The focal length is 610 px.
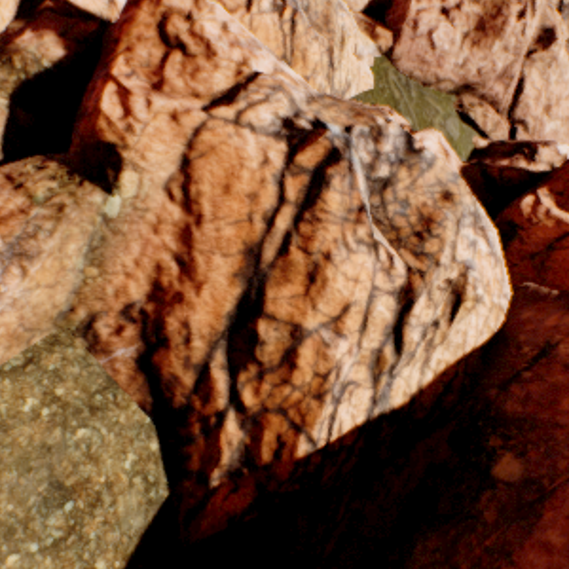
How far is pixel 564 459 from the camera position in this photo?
41.0 feet

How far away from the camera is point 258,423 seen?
40.3 ft

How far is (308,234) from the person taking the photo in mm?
12834

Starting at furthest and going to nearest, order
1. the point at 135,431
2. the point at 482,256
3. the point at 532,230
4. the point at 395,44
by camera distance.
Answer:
the point at 395,44 > the point at 532,230 > the point at 482,256 > the point at 135,431

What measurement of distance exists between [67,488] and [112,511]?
951 millimetres

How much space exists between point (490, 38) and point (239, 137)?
52.5ft

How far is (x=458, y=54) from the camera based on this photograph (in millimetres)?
24387

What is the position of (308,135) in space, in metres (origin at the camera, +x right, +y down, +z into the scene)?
(0.56, -3.19, 13.26)

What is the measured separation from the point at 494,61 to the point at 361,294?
16439 mm

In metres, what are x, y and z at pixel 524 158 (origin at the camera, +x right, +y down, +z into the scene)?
(9.53, -4.96, 23.57)

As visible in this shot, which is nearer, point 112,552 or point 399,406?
point 112,552

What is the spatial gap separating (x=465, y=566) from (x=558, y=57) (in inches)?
920

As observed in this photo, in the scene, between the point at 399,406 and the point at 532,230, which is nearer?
the point at 399,406

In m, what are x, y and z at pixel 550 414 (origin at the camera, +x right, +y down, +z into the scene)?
(6.37, 3.10, 13.89)

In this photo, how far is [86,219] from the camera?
40.1 ft

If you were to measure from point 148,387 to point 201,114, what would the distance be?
5.82 m

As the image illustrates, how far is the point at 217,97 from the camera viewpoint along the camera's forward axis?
13733 mm

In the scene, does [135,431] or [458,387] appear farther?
[458,387]

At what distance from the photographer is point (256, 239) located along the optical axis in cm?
1274

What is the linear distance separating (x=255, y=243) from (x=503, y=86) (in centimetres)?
1796

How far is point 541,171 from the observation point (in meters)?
23.4

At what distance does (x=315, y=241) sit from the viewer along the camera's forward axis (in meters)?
12.8

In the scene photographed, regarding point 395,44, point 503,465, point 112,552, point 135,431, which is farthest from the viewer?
point 395,44
